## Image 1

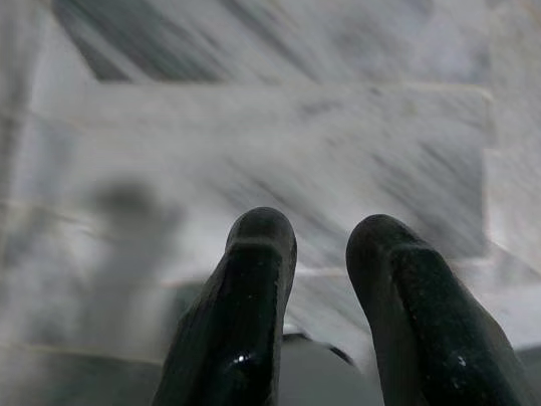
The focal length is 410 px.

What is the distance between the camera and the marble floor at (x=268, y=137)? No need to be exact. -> 670 millimetres
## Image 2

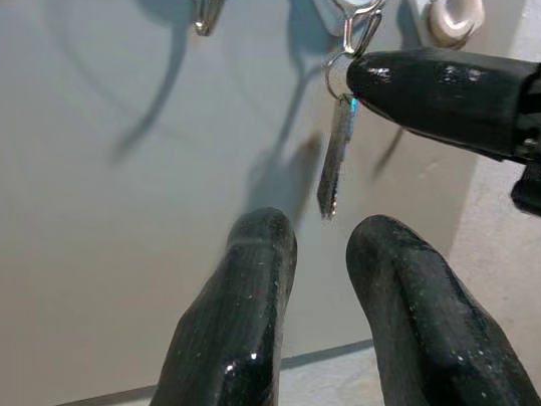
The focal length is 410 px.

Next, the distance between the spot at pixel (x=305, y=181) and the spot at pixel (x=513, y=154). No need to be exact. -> 102 millimetres
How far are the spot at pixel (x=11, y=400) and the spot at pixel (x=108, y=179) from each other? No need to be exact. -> 104 millimetres
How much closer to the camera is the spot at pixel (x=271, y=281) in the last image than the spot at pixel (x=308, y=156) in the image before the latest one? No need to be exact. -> 601 millimetres
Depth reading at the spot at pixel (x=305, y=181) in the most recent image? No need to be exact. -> 206 millimetres
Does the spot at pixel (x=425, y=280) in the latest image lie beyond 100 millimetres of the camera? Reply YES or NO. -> NO
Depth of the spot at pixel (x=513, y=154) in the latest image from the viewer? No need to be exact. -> 121 millimetres
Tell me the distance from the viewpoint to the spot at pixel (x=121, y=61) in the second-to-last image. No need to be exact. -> 668 millimetres
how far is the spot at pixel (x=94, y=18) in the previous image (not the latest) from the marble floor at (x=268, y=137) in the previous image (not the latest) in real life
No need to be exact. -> 344 millimetres
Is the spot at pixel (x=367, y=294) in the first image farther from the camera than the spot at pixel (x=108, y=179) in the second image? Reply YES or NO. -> NO
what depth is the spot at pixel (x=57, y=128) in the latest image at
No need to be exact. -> 152 millimetres
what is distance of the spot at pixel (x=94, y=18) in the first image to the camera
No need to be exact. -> 676 millimetres
